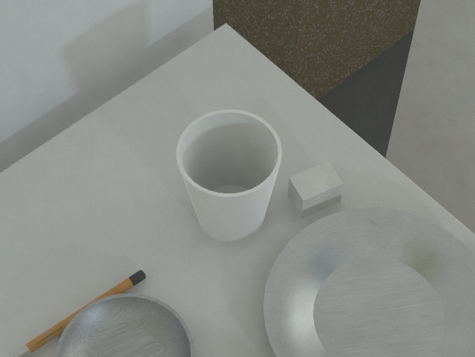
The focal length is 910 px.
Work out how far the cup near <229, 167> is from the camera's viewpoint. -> 77.1cm or so.
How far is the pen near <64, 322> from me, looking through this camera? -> Around 71.5cm.
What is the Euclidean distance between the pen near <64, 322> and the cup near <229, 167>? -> That's roughly 18.6cm.
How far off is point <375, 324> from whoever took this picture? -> I'd say 71.6cm.
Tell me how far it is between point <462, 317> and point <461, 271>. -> It's about 3.8cm.
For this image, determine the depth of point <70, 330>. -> Roughly 70.0cm.
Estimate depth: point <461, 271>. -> Maybe 72.9cm.
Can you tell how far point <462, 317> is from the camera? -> That's 71.2cm.
